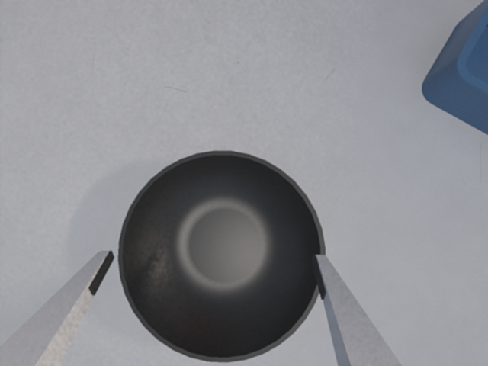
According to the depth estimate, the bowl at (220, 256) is 200 millimeters from the camera.
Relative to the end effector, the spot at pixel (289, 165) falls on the right.
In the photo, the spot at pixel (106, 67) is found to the left of the gripper.
